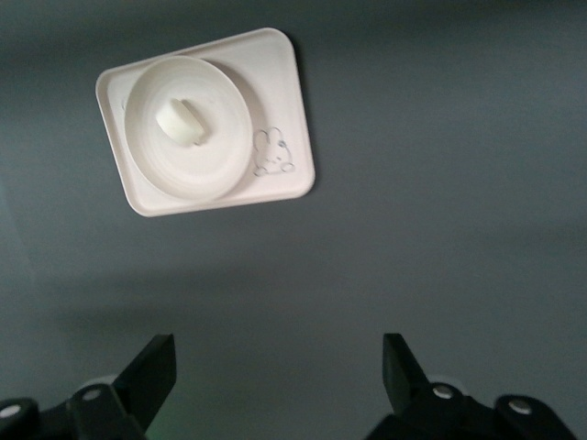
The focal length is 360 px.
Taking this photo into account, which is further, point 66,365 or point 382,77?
point 66,365

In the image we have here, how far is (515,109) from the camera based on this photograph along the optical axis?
413 millimetres

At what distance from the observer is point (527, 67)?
15.70 inches

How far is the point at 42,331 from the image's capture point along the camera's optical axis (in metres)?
0.69

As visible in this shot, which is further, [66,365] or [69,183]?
[66,365]

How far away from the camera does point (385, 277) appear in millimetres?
508

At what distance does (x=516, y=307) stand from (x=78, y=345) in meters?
0.76

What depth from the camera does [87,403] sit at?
102mm

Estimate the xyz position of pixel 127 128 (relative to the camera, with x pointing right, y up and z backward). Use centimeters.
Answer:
(-24.2, 13.4, -50.8)

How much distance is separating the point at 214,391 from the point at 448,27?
66.6 cm

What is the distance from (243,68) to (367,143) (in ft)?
0.63

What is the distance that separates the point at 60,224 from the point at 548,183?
2.427 ft

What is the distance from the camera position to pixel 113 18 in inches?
19.27

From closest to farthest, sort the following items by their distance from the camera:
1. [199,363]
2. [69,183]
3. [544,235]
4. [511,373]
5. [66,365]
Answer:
[544,235] < [511,373] < [69,183] < [199,363] < [66,365]

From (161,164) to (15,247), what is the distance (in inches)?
14.42

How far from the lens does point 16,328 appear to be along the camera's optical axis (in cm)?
70.8

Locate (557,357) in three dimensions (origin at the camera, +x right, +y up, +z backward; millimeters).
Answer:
(362, -188, -487)

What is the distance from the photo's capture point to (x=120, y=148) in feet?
1.78

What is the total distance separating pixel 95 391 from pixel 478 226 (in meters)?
0.47

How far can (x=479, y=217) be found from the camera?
0.46 meters

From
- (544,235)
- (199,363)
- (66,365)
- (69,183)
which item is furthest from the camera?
(66,365)

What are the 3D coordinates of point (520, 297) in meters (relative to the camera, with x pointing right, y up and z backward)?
(0.303, -0.103, -0.475)

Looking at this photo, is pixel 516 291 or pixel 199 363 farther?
pixel 199 363
